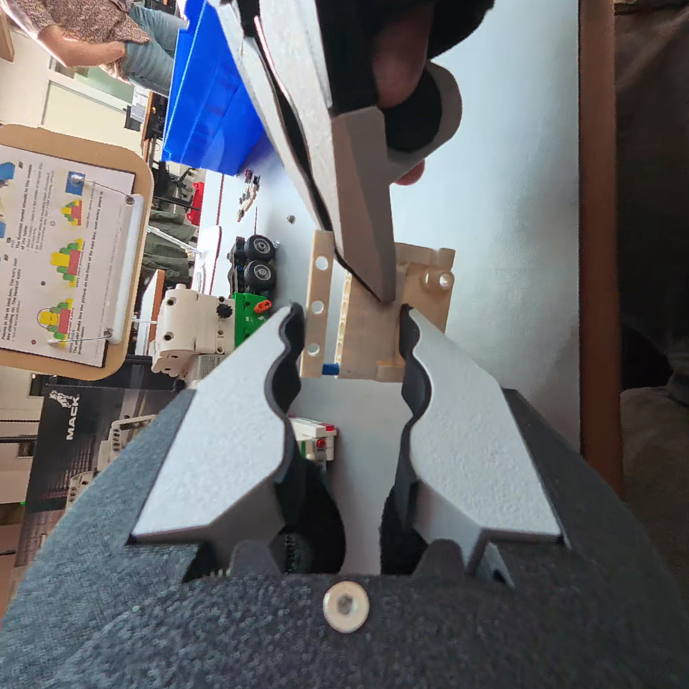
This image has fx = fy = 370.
**Question:** Compute the depth of pixel (378, 194) in camera coordinates. Measure in mm. Answer in a sentence.
**Answer:** Its depth is about 114 millimetres.

**Question:** How far away from the viewer does pixel (403, 115) sit, in mm? Tell me briefly.
**Answer:** Close to 117 millimetres.

**Question:** Tell me how far into the scene pixel (566, 73) sits, measured from the camera. Measure in mm. Tell me briefly.
**Answer:** Roughly 143 millimetres.

**Question:** is the camera less than 30 millimetres away from pixel (116, 465)
Answer yes or no.
**Answer:** no

